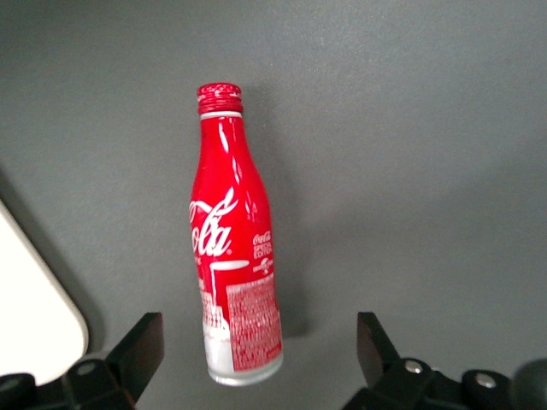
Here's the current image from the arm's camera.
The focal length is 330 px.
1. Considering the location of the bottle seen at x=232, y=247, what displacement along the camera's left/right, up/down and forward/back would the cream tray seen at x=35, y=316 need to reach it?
162 millimeters right, then 62 millimeters up, then 61 millimeters back
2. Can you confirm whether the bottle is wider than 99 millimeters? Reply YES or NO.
NO
